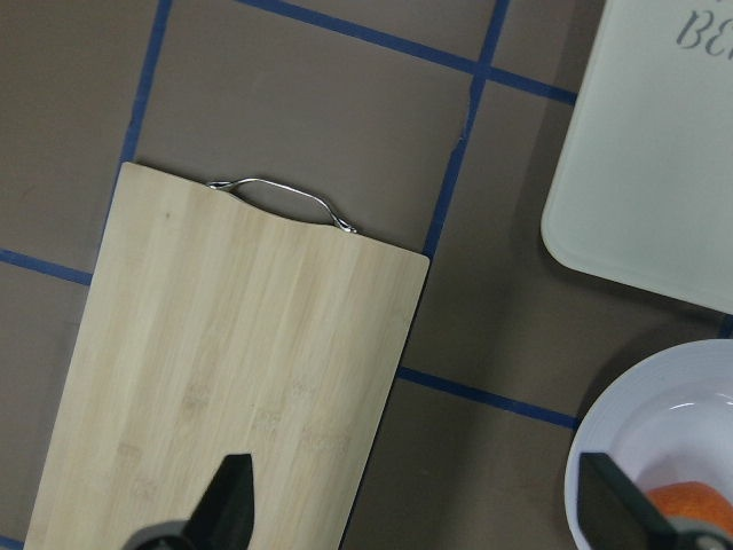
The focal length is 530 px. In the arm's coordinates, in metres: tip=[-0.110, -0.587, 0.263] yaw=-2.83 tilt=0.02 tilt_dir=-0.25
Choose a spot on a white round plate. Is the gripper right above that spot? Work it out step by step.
White round plate: pixel (662, 418)
Where the gripper would land: (391, 320)
Offset right in the image ≈ 0.215 m
Offset up in the image ≈ -0.082 m
Image right, in the arm's axes = (cos(yaw), sin(yaw)) = (cos(-2.83), sin(-2.83)) = (-0.952, -0.307)
Image up, in the arm's axes = (-sin(yaw), cos(yaw)) = (0.307, -0.952)
Move = offset right * image right + offset up * image up = 0.215 * (-0.952, -0.307) + (-0.082) * (0.307, -0.952) = (-0.230, 0.012) m
Target = tip + move = (-0.110, -0.587) + (-0.230, 0.012) = (-0.340, -0.575) m
Length of the move = sqrt((-0.230)^2 + 0.012^2) = 0.230 m
Lined up (within 0.02 m)? 0.230 >= 0.02, so no
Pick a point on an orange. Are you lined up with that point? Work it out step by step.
Orange: pixel (691, 499)
Where the gripper would land: (391, 320)
Offset right in the image ≈ 0.232 m
Offset up in the image ≈ -0.141 m
Image right, in the arm's axes = (cos(yaw), sin(yaw)) = (cos(-2.83), sin(-2.83)) = (-0.952, -0.307)
Image up, in the arm's axes = (-sin(yaw), cos(yaw)) = (0.307, -0.952)
Move = offset right * image right + offset up * image up = 0.232 * (-0.952, -0.307) + (-0.141) * (0.307, -0.952) = (-0.264, 0.063) m
Target = tip + move = (-0.110, -0.587) + (-0.264, 0.063) = (-0.374, -0.524) m
Length of the move = sqrt((-0.264)^2 + 0.063^2) = 0.271 m
Lined up (within 0.02 m)? 0.271 >= 0.02, so no
